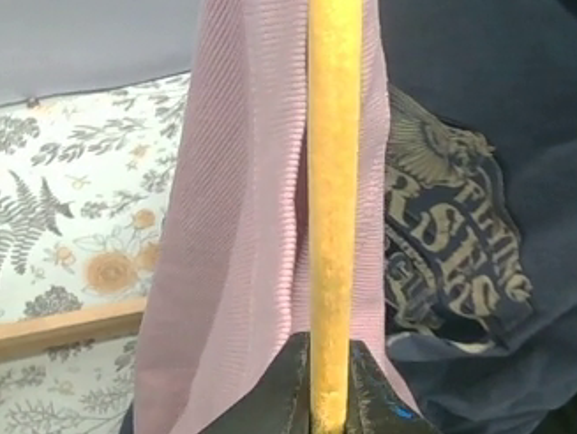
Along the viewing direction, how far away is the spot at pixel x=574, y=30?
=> 32.5 centimetres.
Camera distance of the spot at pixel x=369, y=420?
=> 9.4 centimetres.
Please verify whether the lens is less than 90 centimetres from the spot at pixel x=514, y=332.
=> Yes.
